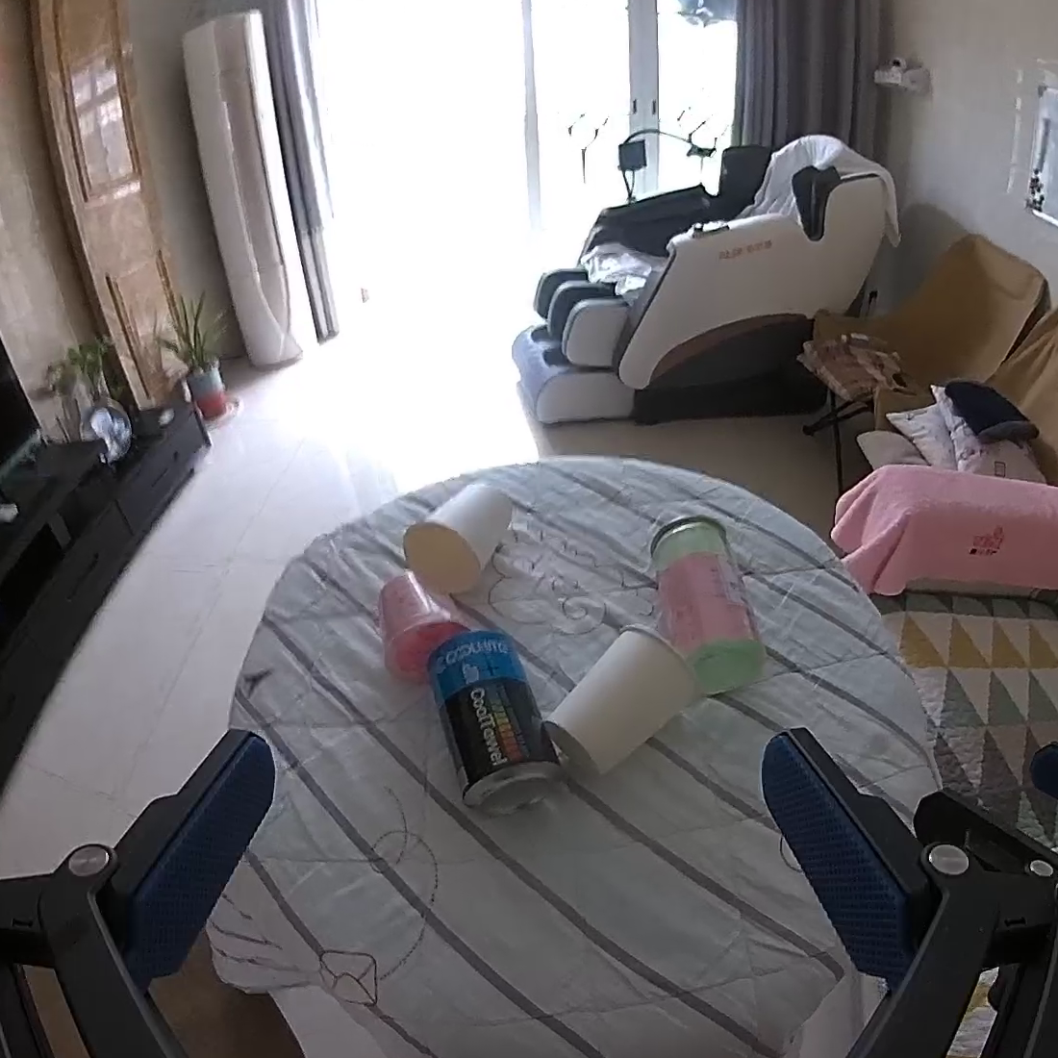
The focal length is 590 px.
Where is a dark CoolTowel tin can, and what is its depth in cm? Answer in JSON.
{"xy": [503, 752], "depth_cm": 33.4}
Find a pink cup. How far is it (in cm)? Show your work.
Pixel: (417, 617)
Edges: (384, 657), (437, 594)
Span in pixels = √((437 − 384)² + (657 − 594)²) = 82 px
Real span ≈ 6.0 cm
Distance from the camera = focal length × real span / span in pixels = 590 × 6.0 / 82 = 43.2 cm
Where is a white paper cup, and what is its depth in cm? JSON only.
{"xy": [642, 683], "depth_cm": 36.7}
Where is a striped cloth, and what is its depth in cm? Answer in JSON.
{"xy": [631, 930], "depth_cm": 30.0}
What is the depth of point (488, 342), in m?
2.532
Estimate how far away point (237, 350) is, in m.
2.578
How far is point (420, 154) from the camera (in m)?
2.447
